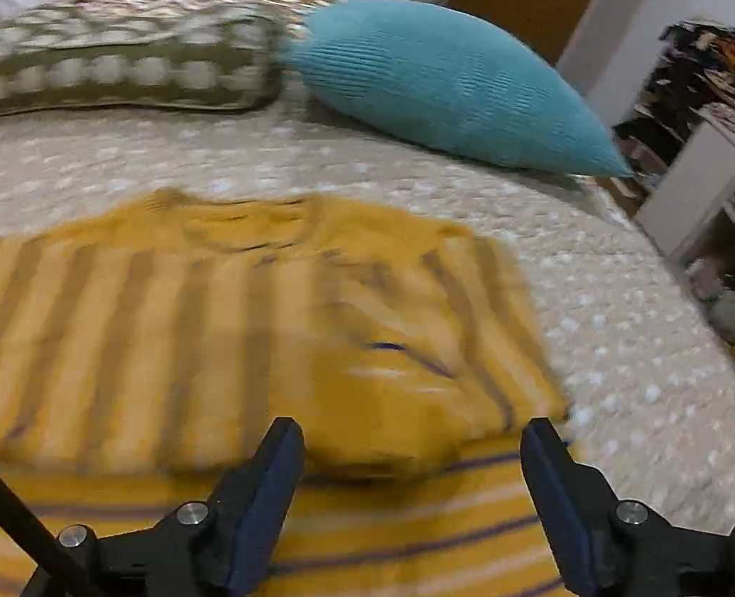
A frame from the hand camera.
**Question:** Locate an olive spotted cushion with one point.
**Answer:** (126,64)

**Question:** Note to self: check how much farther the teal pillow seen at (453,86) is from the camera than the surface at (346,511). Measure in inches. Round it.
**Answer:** About 8 inches further away.

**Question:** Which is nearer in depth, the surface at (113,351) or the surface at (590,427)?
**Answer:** The surface at (113,351) is the nearer one.

